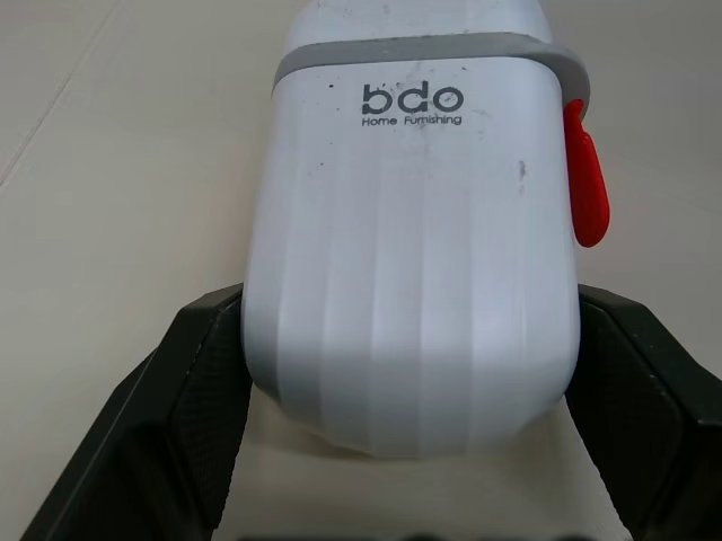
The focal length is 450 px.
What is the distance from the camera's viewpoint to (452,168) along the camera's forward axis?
0.247 ft

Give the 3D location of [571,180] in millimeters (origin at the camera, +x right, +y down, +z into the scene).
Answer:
(45, -19, 94)

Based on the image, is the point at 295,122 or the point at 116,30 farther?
the point at 116,30

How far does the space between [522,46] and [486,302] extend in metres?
0.052

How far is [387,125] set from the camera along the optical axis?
0.080 meters

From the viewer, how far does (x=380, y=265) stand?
0.070m

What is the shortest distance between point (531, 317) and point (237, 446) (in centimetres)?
5.6

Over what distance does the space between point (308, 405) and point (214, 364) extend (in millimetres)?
16

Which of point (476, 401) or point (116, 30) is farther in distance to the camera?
point (116, 30)

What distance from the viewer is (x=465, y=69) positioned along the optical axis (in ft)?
0.271

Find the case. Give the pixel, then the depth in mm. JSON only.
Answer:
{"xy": [419, 247], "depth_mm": 70}

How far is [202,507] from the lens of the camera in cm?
6.4

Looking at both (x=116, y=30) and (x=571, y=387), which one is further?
(x=116, y=30)

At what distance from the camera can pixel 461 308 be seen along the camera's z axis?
66 millimetres

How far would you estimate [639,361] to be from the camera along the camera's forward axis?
0.064m

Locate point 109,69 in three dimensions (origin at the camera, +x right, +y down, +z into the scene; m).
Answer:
(-0.098, -0.078, 0.169)

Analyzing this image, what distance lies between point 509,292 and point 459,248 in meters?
0.010

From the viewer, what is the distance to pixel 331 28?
0.092 m
